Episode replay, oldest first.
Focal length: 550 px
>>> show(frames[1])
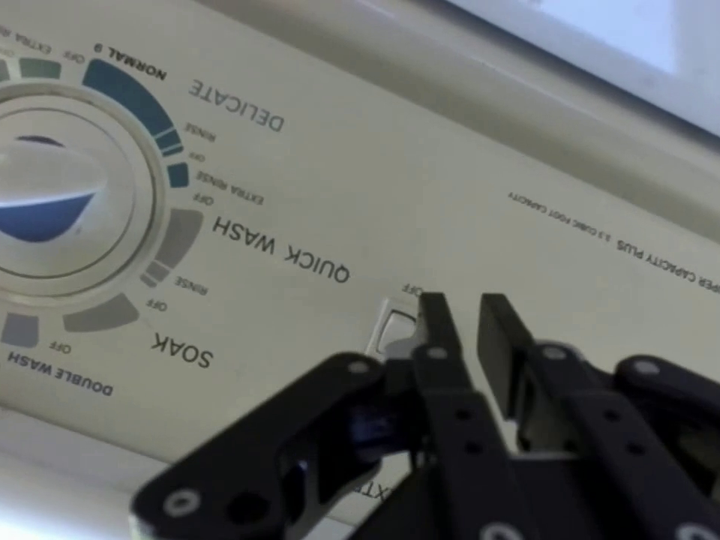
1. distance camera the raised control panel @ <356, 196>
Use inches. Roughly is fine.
7 in
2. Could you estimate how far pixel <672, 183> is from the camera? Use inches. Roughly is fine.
9 in
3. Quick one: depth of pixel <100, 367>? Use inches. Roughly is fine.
7 in
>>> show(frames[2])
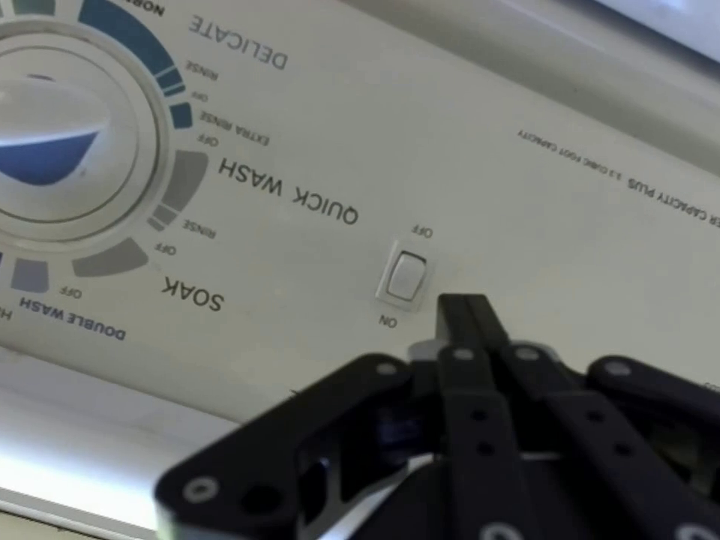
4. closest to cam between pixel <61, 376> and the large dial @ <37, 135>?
the large dial @ <37, 135>
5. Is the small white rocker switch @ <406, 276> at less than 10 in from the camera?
yep
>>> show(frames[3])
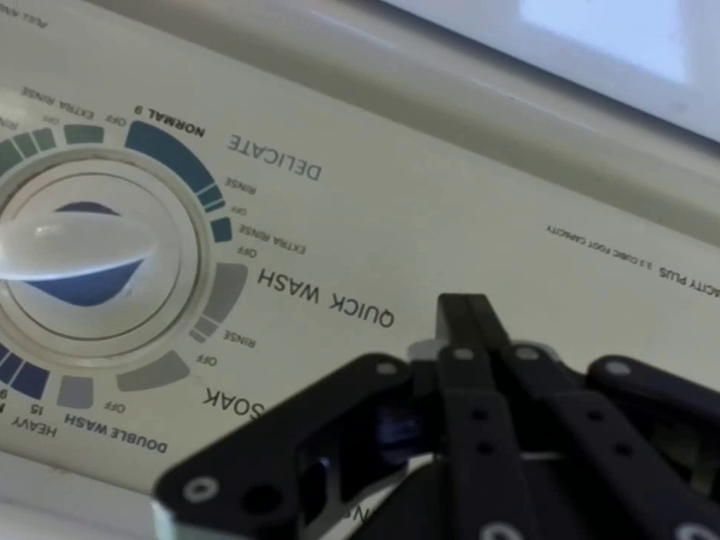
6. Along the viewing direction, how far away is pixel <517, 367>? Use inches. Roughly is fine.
5 in
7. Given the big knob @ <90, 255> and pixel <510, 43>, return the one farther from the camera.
pixel <510, 43>
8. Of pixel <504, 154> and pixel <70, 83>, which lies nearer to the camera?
pixel <70, 83>
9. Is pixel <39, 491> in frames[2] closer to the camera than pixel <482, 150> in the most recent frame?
yep
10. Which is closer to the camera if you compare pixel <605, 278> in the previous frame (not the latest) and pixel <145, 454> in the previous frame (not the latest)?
pixel <145, 454> in the previous frame (not the latest)
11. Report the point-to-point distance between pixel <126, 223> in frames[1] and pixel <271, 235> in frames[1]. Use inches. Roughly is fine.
2 in
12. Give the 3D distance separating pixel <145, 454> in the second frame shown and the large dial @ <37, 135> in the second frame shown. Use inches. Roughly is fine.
4 in
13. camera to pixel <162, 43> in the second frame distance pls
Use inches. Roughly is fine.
7 in
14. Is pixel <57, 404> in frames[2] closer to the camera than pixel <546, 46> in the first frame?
yep
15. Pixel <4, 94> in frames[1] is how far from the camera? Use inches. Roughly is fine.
7 in
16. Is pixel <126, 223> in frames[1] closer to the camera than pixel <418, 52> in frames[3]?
yep
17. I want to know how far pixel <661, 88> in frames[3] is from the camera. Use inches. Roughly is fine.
8 in
